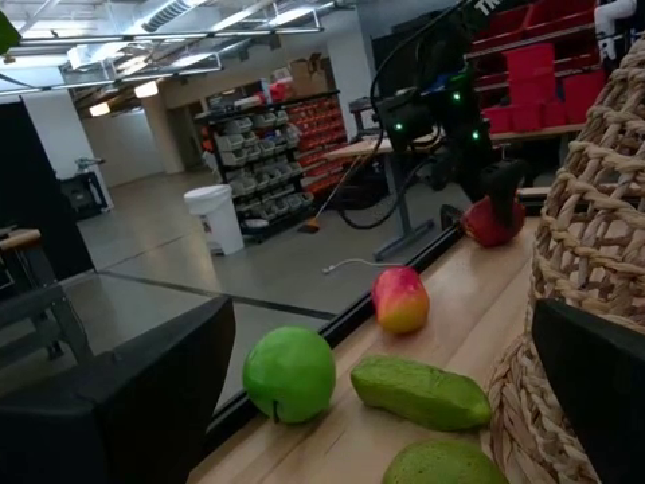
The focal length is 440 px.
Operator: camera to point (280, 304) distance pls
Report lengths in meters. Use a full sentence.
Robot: The camera is separated from point (280, 304) by 2.715 meters.
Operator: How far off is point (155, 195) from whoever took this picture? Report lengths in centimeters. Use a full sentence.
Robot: Point (155, 195) sits 578.4 centimeters from the camera.
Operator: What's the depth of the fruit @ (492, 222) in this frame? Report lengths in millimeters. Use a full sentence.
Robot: From the viewpoint of this photo, the fruit @ (492, 222) is 648 millimeters away.
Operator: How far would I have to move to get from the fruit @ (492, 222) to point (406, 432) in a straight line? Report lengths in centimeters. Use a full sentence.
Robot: Point (406, 432) lies at a distance from the fruit @ (492, 222) of about 40.0 centimeters.
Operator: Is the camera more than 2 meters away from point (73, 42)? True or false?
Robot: True.
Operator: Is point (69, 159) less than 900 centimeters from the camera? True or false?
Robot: True.
